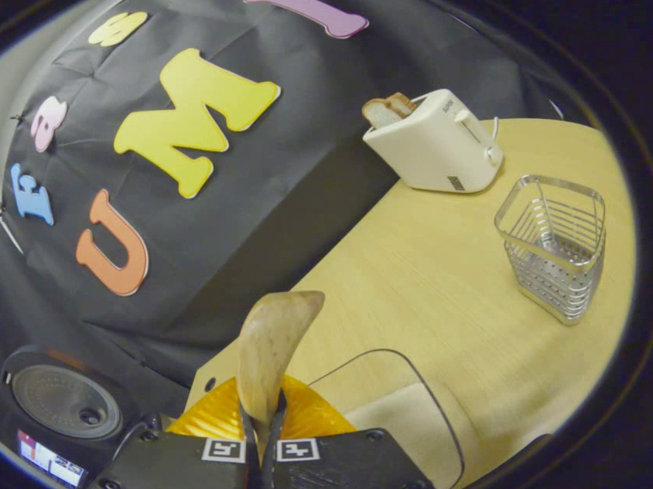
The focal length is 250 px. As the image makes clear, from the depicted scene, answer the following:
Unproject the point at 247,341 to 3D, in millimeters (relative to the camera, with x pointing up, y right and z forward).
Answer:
(-42, -29, 87)

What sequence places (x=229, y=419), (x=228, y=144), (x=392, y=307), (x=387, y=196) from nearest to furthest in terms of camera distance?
(x=229, y=419) < (x=392, y=307) < (x=228, y=144) < (x=387, y=196)

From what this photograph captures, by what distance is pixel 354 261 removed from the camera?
0.531 metres

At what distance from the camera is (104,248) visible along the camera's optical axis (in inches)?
21.11

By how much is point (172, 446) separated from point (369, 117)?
0.548 meters

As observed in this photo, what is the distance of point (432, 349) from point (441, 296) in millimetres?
83

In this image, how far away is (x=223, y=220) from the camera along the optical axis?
56.1cm

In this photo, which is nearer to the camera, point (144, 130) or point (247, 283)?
point (144, 130)

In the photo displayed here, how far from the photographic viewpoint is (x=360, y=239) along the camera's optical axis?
1.880 feet

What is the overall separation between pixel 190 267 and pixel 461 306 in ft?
2.016

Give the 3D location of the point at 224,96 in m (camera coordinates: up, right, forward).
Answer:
(0.379, -0.185, 0.438)

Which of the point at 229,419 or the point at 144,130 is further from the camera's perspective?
the point at 144,130

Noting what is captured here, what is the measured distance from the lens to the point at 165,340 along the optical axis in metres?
0.696

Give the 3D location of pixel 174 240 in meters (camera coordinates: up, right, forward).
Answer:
(0.023, -0.378, 0.563)

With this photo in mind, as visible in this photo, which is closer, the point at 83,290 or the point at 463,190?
the point at 463,190

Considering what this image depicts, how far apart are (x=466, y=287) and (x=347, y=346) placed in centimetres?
20.3

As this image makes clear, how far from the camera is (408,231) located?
467 mm

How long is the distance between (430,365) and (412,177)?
38.1cm

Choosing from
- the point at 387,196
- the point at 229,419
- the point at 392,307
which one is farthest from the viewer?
the point at 387,196

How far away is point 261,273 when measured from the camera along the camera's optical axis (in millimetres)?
638

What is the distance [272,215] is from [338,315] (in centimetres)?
29.4

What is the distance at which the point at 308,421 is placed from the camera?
78 millimetres

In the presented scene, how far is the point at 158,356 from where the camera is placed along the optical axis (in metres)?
0.716
